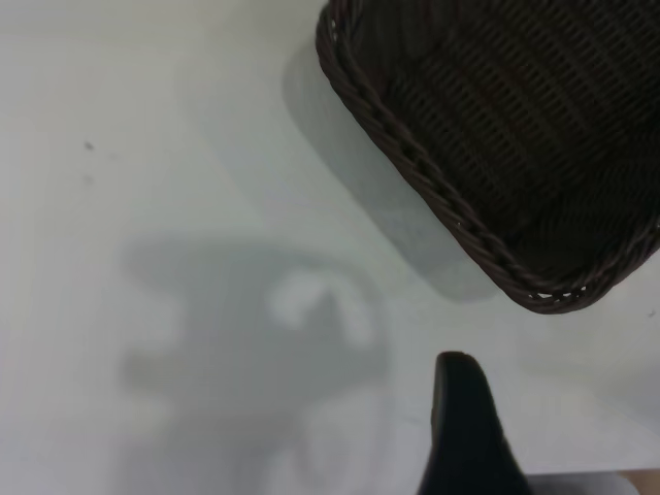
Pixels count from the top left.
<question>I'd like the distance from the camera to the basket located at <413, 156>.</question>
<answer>31.2 cm</answer>
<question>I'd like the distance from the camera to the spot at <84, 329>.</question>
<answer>37.6 cm</answer>
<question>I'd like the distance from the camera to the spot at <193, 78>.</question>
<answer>39.7 cm</answer>
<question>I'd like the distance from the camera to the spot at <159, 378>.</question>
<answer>38.0 cm</answer>
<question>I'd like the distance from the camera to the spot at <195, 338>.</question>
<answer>38.4 cm</answer>
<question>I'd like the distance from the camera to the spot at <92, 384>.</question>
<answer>37.5 cm</answer>
